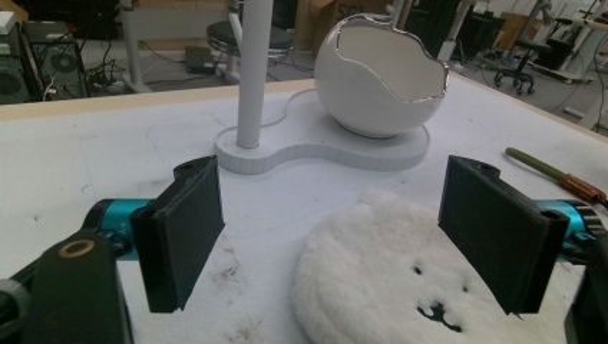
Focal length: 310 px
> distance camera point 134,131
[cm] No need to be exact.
28 cm.
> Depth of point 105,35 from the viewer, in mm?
2018 mm.
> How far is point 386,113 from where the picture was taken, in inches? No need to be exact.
11 in.
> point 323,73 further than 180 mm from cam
Yes.
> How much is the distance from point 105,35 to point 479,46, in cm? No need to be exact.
373 cm.
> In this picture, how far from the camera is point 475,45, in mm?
3521 mm.
